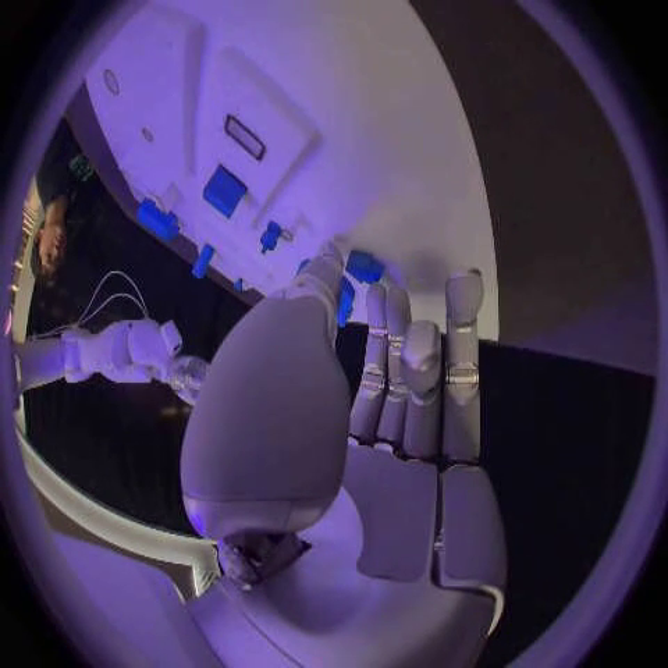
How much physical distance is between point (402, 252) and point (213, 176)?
0.402ft

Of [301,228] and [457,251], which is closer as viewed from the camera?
[457,251]

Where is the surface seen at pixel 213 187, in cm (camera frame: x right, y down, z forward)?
(-7.4, -7.1, 8.6)

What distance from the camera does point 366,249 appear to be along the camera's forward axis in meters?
0.121

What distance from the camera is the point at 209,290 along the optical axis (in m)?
0.543

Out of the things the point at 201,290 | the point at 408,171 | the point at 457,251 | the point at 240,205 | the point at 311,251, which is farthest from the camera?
the point at 201,290

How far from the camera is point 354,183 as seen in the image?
0.269ft

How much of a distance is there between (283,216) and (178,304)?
62.2cm

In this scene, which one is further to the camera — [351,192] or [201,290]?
[201,290]

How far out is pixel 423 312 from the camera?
0.151m

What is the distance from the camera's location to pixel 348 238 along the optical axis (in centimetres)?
11.9

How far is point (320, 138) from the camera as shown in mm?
67

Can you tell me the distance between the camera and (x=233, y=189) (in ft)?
0.306

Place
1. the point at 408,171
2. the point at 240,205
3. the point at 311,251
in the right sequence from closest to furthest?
1. the point at 408,171
2. the point at 240,205
3. the point at 311,251

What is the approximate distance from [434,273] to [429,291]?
18mm

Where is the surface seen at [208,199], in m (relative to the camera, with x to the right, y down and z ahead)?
(-0.081, -0.068, 0.090)

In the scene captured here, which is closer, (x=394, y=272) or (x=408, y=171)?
(x=408, y=171)

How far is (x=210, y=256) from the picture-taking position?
20.1 cm

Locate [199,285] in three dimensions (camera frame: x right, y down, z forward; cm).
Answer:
(-45.9, -13.2, 52.6)

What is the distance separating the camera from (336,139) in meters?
0.065

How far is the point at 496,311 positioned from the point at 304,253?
6.20 inches

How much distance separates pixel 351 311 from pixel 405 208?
0.131 metres

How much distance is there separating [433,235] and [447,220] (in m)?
0.012
